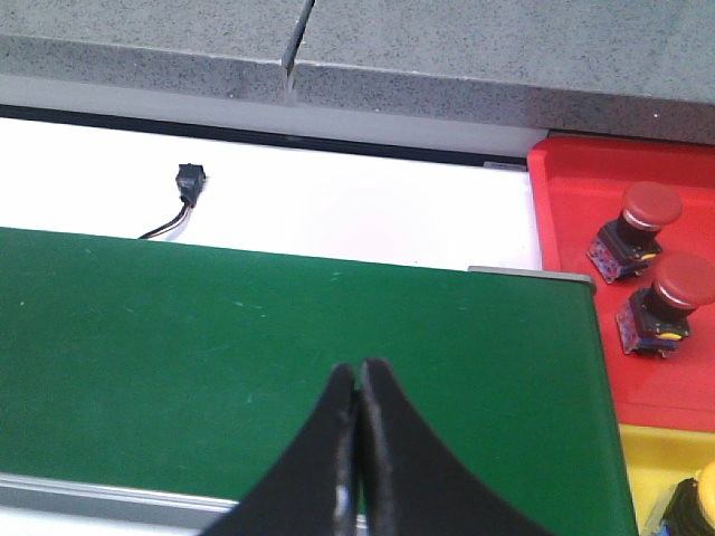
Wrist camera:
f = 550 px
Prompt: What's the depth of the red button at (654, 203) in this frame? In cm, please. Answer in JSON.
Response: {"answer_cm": 37.7}

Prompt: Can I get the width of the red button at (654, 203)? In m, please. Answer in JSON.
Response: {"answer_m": 0.037}

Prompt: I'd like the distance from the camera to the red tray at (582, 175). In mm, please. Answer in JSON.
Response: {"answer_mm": 489}

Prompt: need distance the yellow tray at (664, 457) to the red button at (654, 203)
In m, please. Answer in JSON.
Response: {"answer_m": 0.164}

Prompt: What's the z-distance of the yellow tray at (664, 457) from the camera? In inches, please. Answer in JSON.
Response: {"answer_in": 13.2}

